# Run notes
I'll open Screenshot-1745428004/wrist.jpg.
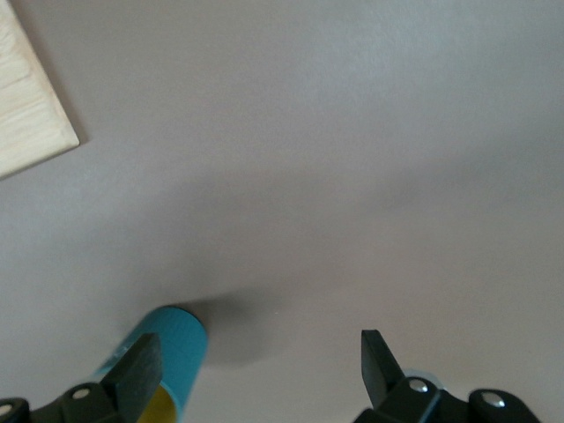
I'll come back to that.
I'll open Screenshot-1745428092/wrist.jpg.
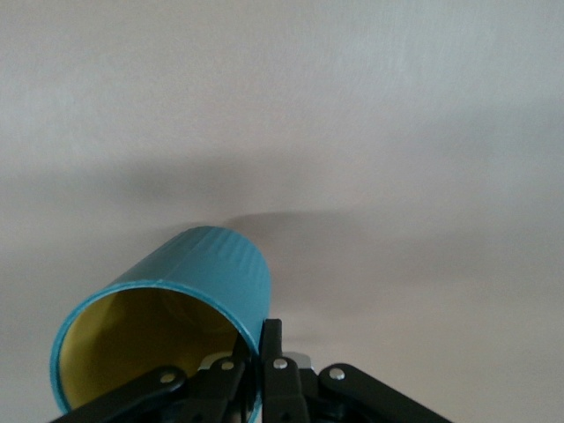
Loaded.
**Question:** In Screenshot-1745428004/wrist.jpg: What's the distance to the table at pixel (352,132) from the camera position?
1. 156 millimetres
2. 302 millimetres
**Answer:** 2.

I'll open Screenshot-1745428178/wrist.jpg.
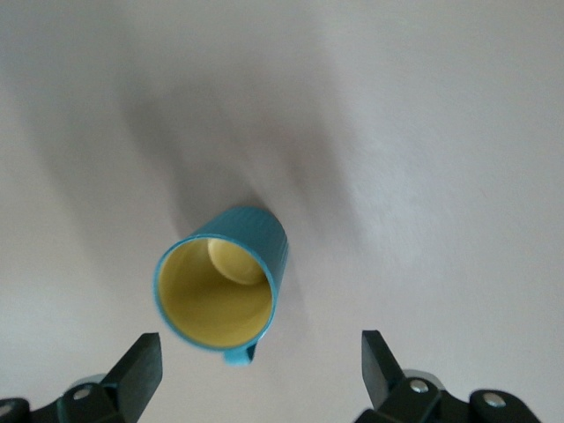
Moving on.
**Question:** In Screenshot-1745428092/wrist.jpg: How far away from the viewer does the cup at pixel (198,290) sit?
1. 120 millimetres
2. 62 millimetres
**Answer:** 1.

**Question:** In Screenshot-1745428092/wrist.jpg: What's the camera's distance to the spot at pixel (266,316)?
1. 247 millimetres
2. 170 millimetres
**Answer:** 2.

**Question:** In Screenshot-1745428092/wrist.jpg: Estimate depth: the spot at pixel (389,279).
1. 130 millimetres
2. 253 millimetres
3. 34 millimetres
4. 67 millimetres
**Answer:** 2.

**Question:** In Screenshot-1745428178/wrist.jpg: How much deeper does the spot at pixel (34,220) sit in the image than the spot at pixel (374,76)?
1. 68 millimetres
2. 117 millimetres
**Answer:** 1.

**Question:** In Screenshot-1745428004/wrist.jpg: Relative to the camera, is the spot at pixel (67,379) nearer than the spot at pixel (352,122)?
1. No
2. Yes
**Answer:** 1.

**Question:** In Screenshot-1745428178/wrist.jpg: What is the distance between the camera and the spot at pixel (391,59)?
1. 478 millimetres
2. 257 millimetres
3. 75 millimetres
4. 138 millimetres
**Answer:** 2.

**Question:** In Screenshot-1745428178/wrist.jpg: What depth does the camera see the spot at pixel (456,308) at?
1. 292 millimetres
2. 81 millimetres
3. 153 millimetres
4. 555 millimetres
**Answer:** 1.

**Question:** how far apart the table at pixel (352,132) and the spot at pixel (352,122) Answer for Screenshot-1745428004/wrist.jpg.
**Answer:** 9 millimetres

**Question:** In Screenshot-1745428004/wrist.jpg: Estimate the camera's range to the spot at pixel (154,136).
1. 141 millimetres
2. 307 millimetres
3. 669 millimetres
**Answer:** 2.

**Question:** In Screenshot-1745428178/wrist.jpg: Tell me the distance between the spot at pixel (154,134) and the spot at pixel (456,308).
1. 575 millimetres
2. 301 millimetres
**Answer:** 2.

